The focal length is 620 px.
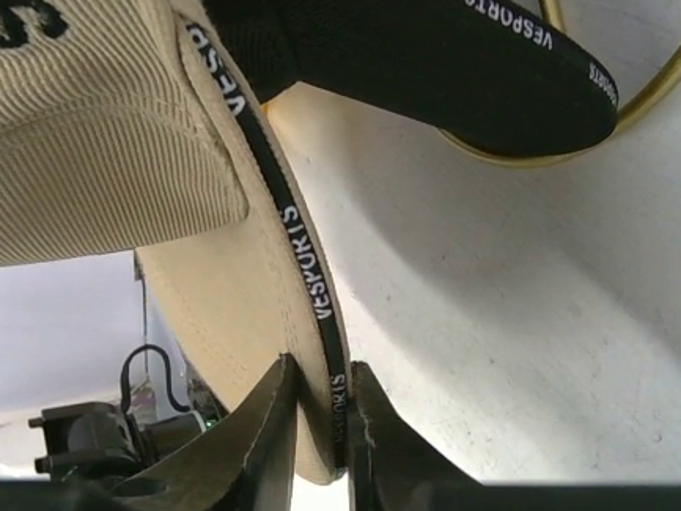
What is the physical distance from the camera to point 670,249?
0.489 feet

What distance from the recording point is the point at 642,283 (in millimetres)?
157

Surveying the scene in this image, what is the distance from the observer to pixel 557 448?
0.621 feet

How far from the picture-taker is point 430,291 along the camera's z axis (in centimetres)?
24.1

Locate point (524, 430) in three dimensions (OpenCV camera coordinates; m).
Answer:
(0.062, 0.059, 0.202)

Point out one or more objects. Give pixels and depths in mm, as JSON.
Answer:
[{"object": "loose black strap", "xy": [477, 60], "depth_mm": 118}]

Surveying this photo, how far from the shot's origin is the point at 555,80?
128 mm

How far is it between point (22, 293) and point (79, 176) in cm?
69.7

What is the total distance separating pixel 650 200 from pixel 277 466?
0.11m

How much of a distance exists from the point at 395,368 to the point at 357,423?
0.572 feet

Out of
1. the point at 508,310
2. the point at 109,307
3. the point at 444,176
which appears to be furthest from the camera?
the point at 109,307

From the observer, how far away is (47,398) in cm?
84.1

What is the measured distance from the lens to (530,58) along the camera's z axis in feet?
0.40

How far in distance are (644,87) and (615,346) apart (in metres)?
0.07

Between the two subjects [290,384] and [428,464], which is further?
[290,384]

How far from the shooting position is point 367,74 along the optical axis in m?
0.12

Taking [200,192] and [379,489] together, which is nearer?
[379,489]

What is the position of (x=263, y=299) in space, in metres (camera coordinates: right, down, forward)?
(-0.020, 0.012, 0.161)
